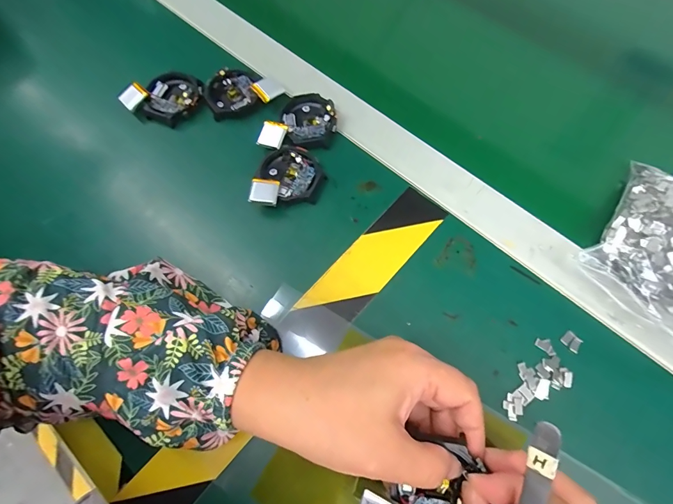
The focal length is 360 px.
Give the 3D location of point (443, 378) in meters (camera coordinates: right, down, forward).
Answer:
(0.055, 0.066, 0.187)

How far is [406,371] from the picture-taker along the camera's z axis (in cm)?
18.3

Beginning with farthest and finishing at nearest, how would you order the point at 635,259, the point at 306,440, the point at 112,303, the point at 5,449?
the point at 5,449
the point at 635,259
the point at 112,303
the point at 306,440

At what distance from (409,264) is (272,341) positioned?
0.379 ft

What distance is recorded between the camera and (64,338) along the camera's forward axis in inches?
7.40

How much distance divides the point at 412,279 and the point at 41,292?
0.23 metres

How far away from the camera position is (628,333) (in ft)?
0.83

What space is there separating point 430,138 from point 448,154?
0.06 meters

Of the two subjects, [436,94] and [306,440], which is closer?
[306,440]

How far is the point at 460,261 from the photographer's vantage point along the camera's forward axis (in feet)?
0.91

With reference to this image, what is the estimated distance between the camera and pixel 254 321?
0.24 metres

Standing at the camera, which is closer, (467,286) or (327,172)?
(467,286)

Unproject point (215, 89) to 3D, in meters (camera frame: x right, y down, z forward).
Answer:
(-0.114, -0.153, 0.341)

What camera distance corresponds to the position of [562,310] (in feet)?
0.85

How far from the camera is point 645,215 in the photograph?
264 millimetres

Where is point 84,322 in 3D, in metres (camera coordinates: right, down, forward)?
(-0.135, 0.038, 0.193)

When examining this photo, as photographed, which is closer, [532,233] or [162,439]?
[162,439]

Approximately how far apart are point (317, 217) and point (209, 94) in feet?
0.53

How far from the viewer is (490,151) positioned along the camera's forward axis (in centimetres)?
88.6

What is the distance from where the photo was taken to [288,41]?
65.3 cm

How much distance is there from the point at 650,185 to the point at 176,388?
1.156 ft

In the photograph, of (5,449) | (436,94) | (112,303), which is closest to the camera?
(112,303)

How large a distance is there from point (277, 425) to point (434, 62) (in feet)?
2.61
